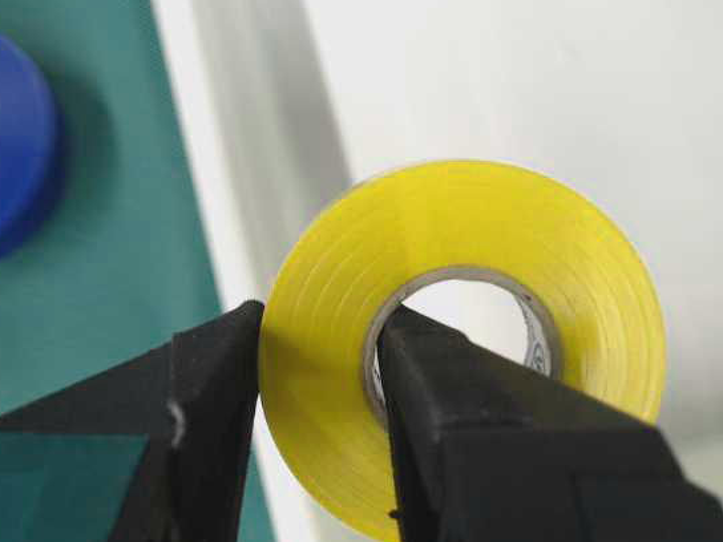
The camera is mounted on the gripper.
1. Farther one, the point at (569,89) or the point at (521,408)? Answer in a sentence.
For the point at (569,89) versus the point at (521,408), the deeper object is the point at (569,89).
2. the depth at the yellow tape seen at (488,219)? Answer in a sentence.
The camera is separated from the yellow tape seen at (488,219) by 13.5 cm.
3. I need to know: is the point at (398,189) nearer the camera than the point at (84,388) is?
no
